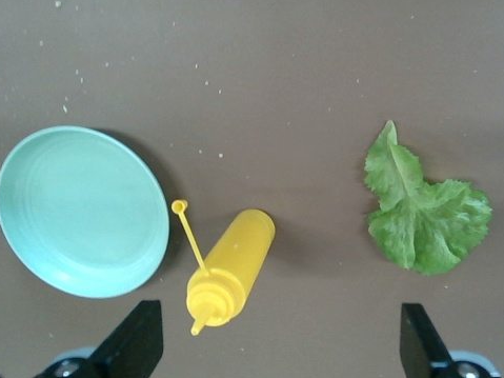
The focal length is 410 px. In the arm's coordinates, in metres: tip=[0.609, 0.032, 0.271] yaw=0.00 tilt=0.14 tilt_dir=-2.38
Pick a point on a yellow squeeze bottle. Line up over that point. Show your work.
Yellow squeeze bottle: pixel (219, 287)
Spot straight below the gripper: (325, 166)
Error right in the image: about -0.071 m
Error up in the image: about -0.062 m
Image right, in the arm's axes = (cos(yaw), sin(yaw)) = (cos(0.00), sin(0.00)) = (1.000, 0.000)
Image up, in the arm's axes = (-sin(yaw), cos(yaw)) = (0.000, 1.000)
Move = error right * image right + error up * image up = -0.071 * (1.000, 0.000) + (-0.062) * (0.000, 1.000) = (-0.071, -0.062) m
Goal = tip + move = (0.609, 0.032) + (-0.071, -0.062) = (0.538, -0.030) m
Length of the move = sqrt((-0.071)^2 + (-0.062)^2) = 0.094 m
Already lined up (within 0.02 m)? 0.094 >= 0.02, so no
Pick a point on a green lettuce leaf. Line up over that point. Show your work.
Green lettuce leaf: pixel (427, 225)
Spot straight below the gripper: (325, 166)
Error right in the image: about 0.108 m
Error up in the image: about -0.060 m
Image right, in the arm's axes = (cos(yaw), sin(yaw)) = (cos(0.00), sin(0.00)) = (1.000, 0.000)
Image up, in the arm's axes = (-sin(yaw), cos(yaw)) = (0.000, 1.000)
Move = error right * image right + error up * image up = 0.108 * (1.000, 0.000) + (-0.060) * (0.000, 1.000) = (0.108, -0.060) m
Goal = tip + move = (0.609, 0.032) + (0.108, -0.060) = (0.717, -0.028) m
Length of the move = sqrt(0.108^2 + (-0.060)^2) = 0.124 m
Already lined up (within 0.02 m)? 0.124 >= 0.02, so no
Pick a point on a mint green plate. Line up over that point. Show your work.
Mint green plate: pixel (83, 215)
Spot straight below the gripper: (325, 166)
Error right in the image: about -0.277 m
Error up in the image: about -0.060 m
Image right, in the arm's axes = (cos(yaw), sin(yaw)) = (cos(0.00), sin(0.00)) = (1.000, 0.000)
Image up, in the arm's axes = (-sin(yaw), cos(yaw)) = (0.000, 1.000)
Move = error right * image right + error up * image up = -0.277 * (1.000, 0.000) + (-0.060) * (0.000, 1.000) = (-0.277, -0.060) m
Goal = tip + move = (0.609, 0.032) + (-0.277, -0.060) = (0.332, -0.028) m
Length of the move = sqrt((-0.277)^2 + (-0.060)^2) = 0.283 m
Already lined up (within 0.02 m)? 0.283 >= 0.02, so no
